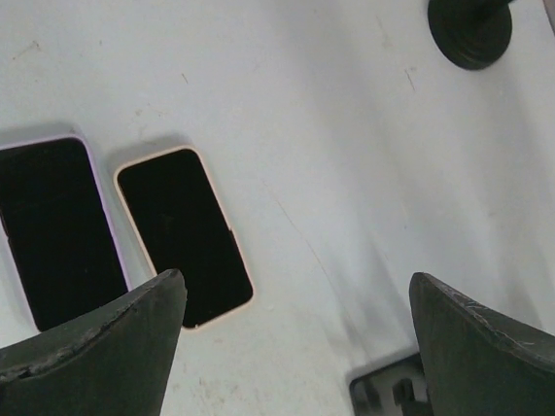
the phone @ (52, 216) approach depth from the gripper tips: 131 millimeters.
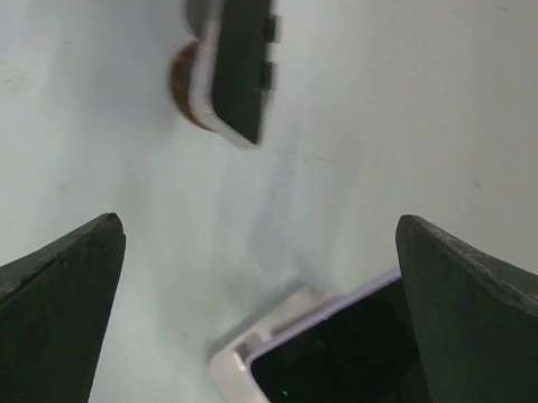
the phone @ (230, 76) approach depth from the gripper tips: 170 millimeters.
